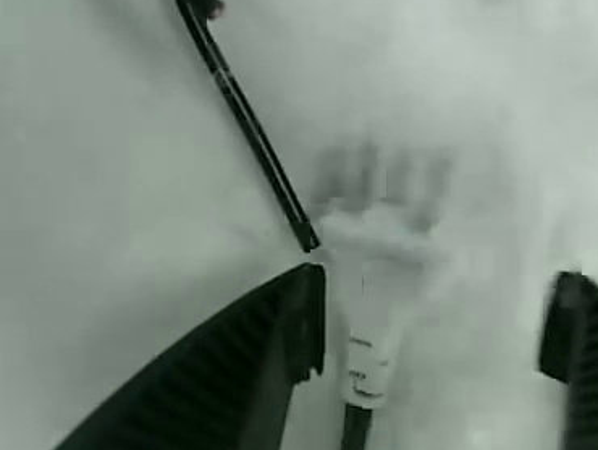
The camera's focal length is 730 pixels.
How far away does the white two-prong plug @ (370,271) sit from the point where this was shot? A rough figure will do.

16 cm.

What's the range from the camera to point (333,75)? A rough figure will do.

15 cm.

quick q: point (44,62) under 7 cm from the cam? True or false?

False.

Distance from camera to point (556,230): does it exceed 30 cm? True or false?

False.

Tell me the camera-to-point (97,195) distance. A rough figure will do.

17 cm.

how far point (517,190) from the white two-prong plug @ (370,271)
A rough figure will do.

4 cm.

